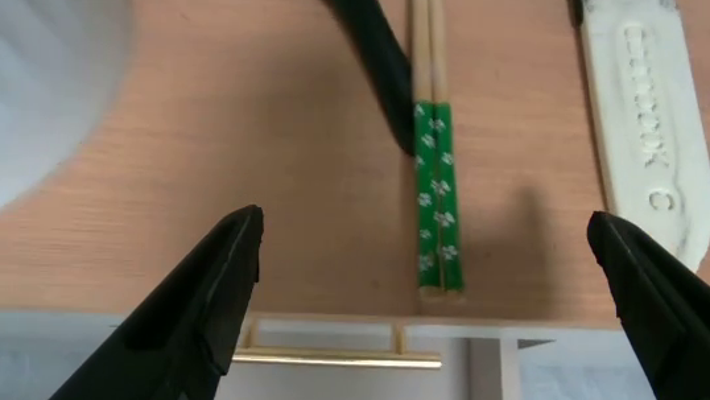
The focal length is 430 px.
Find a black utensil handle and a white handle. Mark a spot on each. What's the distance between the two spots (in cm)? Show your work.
Black utensil handle: at (371, 56), depth: about 18.9 cm
White handle: at (649, 115), depth: about 18.4 cm
Gap in the image plane: about 12.3 cm
Depth gap = 18.9 - 18.4 = 0.5 cm
Distance = sqrt(gap in the image plane^2 + depth gap^2) = sqrt(12.3^2 + 0.5^2) = 12.3 cm
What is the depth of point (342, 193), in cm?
17.6
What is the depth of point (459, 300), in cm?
16.1
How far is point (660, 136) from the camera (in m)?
0.18
